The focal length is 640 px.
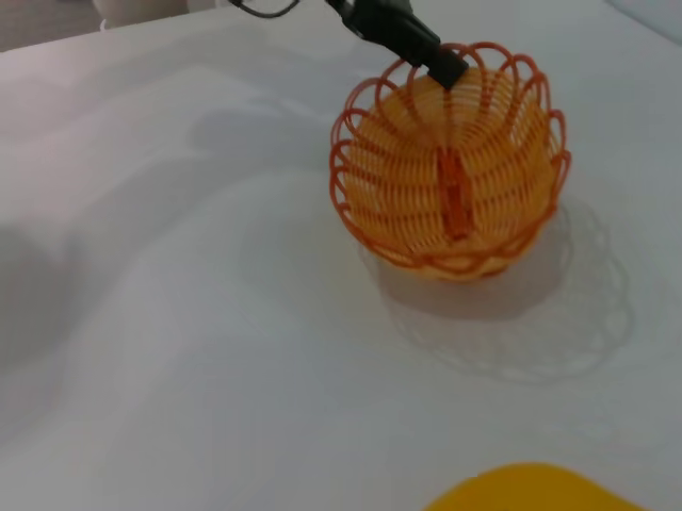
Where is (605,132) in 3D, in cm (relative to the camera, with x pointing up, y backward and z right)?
(8.6, -44.9, 17.8)

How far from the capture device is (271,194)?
43.2 cm

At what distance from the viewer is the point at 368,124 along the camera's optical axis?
15.06 inches

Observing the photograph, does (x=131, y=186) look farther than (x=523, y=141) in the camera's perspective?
Yes

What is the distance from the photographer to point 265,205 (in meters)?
0.422

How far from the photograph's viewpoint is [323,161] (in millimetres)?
455

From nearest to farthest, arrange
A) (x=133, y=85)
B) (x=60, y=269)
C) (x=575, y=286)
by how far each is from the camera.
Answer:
(x=575, y=286) → (x=60, y=269) → (x=133, y=85)

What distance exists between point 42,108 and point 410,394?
430 mm

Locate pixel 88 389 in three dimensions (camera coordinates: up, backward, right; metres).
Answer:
(-0.066, -0.322, -0.128)

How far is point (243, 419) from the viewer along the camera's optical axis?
0.300 m

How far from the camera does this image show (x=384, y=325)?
0.336 metres

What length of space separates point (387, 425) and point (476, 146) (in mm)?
173

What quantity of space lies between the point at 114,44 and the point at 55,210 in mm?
273

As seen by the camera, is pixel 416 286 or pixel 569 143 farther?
pixel 569 143

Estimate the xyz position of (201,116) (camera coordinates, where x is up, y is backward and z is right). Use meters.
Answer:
(0.113, -0.519, -0.117)

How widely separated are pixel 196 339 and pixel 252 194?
5.02 inches

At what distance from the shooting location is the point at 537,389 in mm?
298

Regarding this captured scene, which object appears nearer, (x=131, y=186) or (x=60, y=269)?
(x=60, y=269)

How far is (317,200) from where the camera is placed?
421mm

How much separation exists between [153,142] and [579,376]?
352 mm

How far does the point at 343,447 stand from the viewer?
0.934ft

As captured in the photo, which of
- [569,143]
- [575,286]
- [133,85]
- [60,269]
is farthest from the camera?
[133,85]
